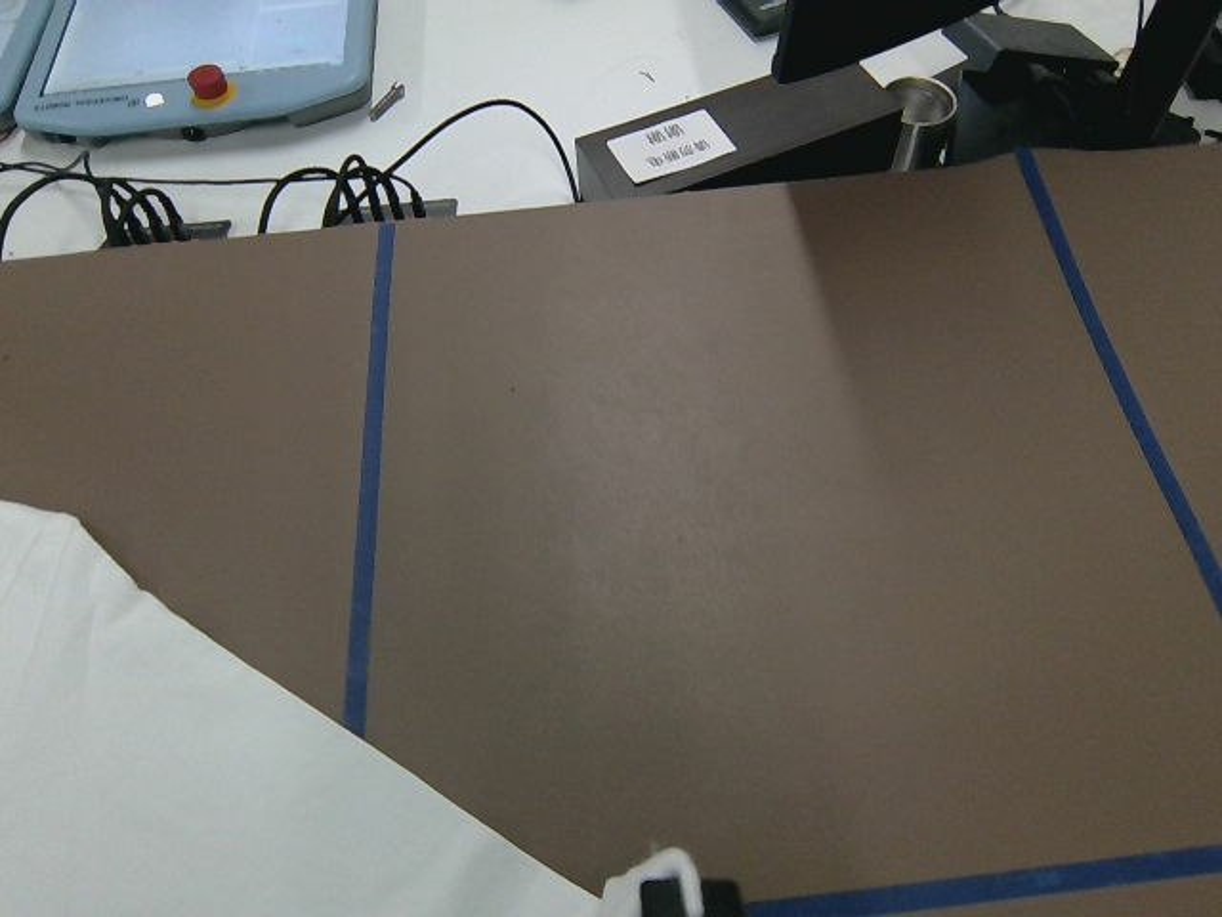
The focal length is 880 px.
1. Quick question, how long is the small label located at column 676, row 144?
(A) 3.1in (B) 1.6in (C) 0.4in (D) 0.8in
A
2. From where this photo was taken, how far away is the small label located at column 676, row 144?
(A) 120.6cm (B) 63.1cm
B
